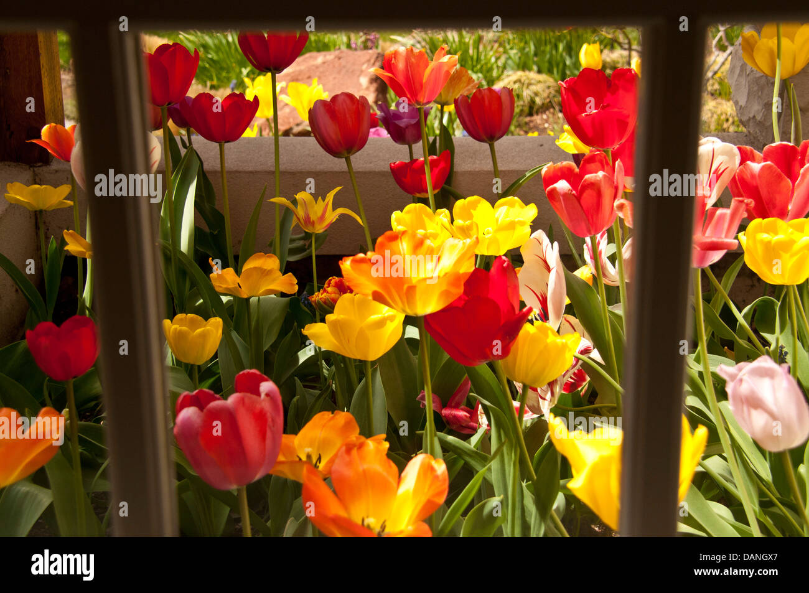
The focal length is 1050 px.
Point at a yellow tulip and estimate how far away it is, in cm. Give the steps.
Location: (606, 463)
Edges: (570, 464), (698, 461)
Size in the image = sqrt((698 - 570)^2 + (464 - 461)^2) = 128 px
Real size ≈ 7.0 cm
Distance = focal length * real size / size in the image = 1050 * 7.0 / 128 = 57.4 cm
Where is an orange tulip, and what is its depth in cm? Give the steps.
Location: (375, 493)
Edges: (302, 496), (448, 487)
Size in the image = sqrt((448 - 302)^2 + (496 - 487)^2) = 146 px
Real size ≈ 8.5 cm
Distance = focal length * real size / size in the image = 1050 * 8.5 / 146 = 61.1 cm
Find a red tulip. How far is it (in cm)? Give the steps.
Location: (231, 431)
Edges: (194, 468), (277, 387)
Size in the image = sqrt((277 - 194)^2 + (468 - 387)^2) = 116 px
Real size ≈ 6.6 cm
Distance = focal length * real size / size in the image = 1050 * 6.6 / 116 = 59.7 cm
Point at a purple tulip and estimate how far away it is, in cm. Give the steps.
Location: (401, 121)
Edges: (380, 102), (420, 139)
Size in the image = sqrt((420 - 380)^2 + (139 - 102)^2) = 54 px
Real size ≈ 6.1 cm
Distance = focal length * real size / size in the image = 1050 * 6.1 / 54 = 118.6 cm
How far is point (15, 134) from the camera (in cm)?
157.4
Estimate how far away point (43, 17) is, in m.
0.426
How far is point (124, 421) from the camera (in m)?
0.458
